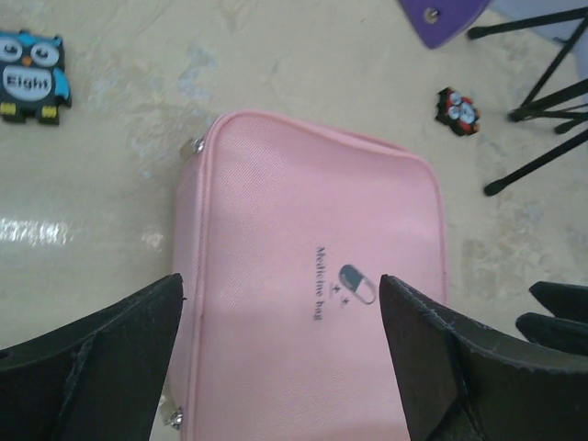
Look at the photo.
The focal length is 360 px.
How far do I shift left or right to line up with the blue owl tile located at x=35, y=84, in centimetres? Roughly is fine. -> 19 to the left
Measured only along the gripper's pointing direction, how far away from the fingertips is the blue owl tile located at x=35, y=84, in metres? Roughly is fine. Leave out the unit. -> 0.18
